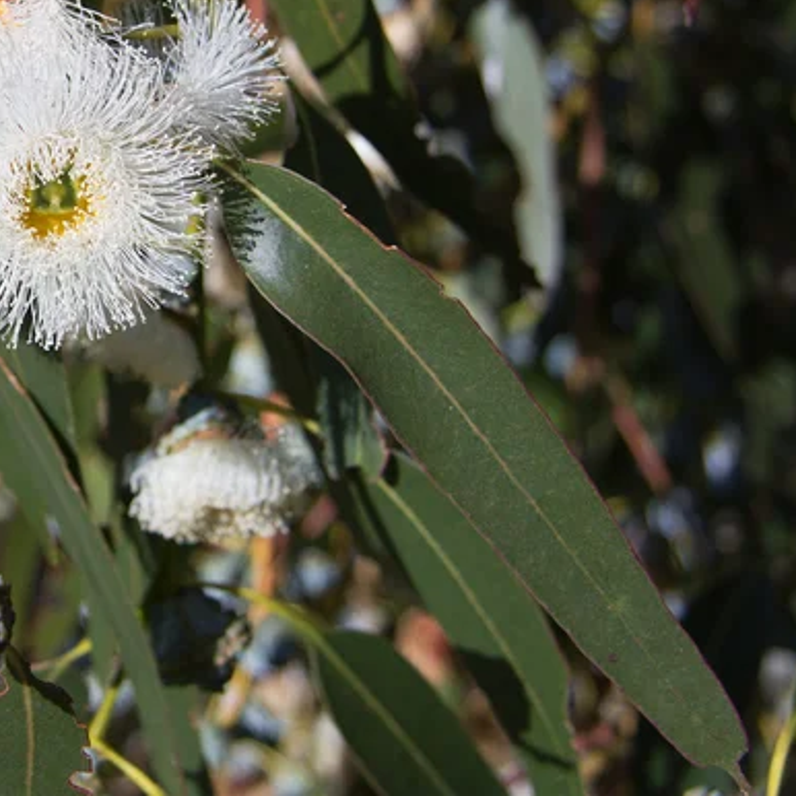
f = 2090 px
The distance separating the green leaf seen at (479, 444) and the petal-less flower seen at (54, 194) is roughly 3.2 inches.
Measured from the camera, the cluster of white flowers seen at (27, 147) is 12.8 inches away.
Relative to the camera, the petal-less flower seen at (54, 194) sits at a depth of 13.2 inches.
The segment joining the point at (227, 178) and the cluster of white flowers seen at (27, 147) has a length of 1.7 inches.
